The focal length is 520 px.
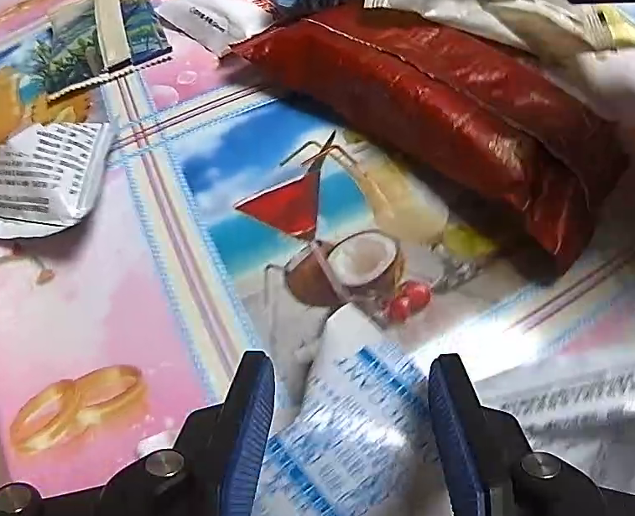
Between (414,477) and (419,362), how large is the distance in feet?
0.130

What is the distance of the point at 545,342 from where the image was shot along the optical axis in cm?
15.7

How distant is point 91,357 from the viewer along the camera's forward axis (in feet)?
0.529

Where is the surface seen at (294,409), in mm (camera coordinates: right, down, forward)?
(-7, 45, 150)

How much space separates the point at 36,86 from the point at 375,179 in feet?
0.633

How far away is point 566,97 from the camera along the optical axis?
184 mm

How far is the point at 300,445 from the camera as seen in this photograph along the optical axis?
0.137 meters

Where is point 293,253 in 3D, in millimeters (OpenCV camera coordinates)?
(-8, -1, 179)

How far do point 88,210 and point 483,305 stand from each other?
0.149 m

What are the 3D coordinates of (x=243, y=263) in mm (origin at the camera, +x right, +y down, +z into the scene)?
(-26, 2, 178)

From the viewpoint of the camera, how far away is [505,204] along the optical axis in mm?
166

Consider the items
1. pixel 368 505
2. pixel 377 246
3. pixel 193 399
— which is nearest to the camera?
pixel 368 505

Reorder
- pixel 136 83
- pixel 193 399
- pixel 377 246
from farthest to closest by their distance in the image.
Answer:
1. pixel 136 83
2. pixel 377 246
3. pixel 193 399

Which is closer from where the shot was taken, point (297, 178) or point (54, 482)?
point (54, 482)

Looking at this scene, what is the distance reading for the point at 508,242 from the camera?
0.178 metres

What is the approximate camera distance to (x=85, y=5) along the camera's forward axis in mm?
254

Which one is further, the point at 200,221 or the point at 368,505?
the point at 200,221

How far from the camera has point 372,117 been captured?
0.644ft

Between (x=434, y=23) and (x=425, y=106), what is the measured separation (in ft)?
0.218

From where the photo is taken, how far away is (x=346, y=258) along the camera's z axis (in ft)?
0.582

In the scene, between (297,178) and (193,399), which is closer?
(193,399)

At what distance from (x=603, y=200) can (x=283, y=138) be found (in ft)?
0.435

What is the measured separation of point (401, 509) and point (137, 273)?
0.118 meters
